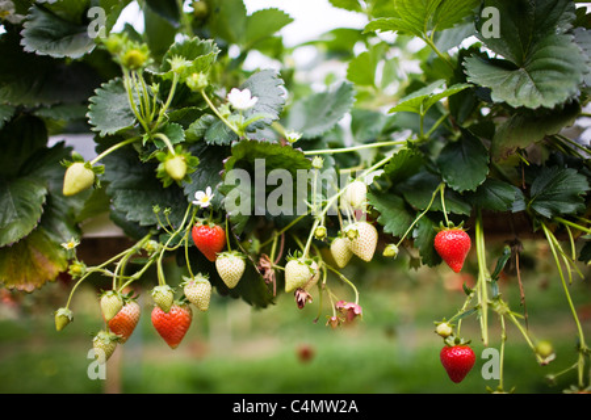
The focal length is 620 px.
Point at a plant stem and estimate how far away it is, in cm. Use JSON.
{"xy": [482, 278], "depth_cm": 52.3}
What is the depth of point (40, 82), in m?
0.624
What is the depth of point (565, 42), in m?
0.491
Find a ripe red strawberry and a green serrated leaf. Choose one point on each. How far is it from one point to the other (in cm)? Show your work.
Ripe red strawberry: at (453, 247), depth ≈ 51.2 cm
Green serrated leaf: at (252, 175), depth ≈ 52.9 cm
Difference across the image ≈ 17.8 cm
Depth difference = 52.9 − 51.2 = 1.7 cm
Straight-line distance = √(difference across the image² + depth difference²) = √(17.8² + 1.7²) = 17.9 cm
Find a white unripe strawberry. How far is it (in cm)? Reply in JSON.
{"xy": [230, 267], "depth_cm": 50.4}
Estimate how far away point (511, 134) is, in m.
0.530
